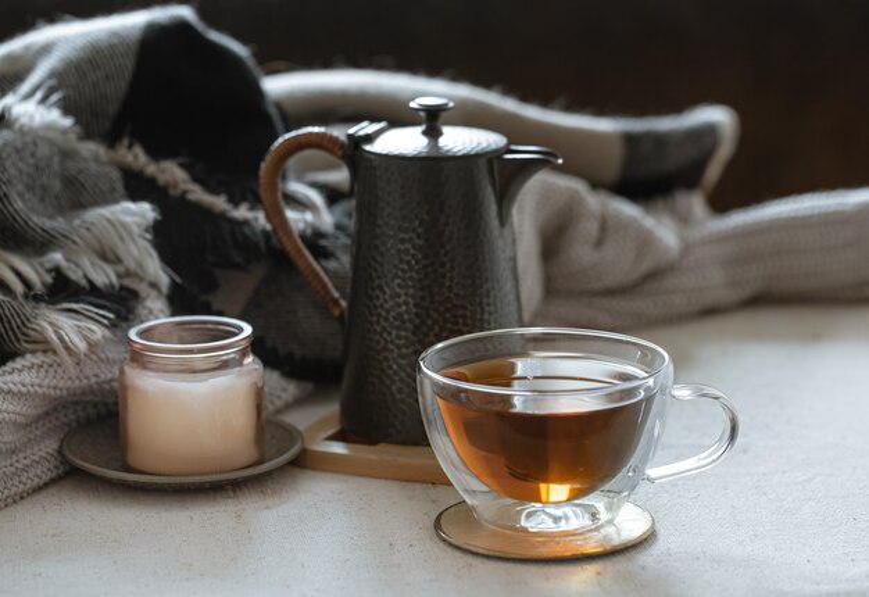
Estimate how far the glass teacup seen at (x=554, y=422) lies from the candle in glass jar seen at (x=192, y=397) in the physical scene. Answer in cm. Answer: 19.7
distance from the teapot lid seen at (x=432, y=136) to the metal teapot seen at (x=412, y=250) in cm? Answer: 6.1
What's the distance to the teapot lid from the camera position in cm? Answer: 106.4
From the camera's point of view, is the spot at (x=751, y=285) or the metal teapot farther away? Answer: spot at (x=751, y=285)
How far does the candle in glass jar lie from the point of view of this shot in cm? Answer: 102.4
